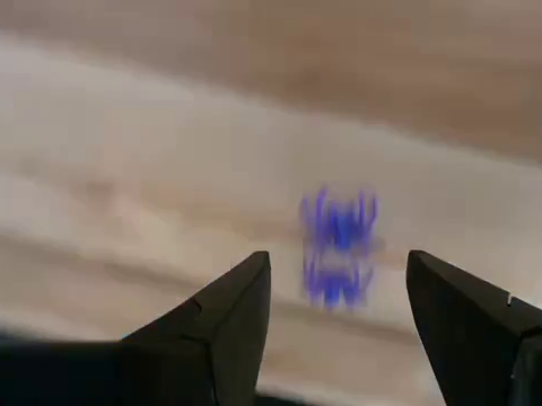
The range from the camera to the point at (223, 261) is 14.8 cm.
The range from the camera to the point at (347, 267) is 13.3 cm.
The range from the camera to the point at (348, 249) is 12.7 cm.
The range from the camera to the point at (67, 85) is 11.3 cm.
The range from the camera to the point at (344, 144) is 10.2 cm.
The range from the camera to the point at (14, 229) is 16.9 cm.
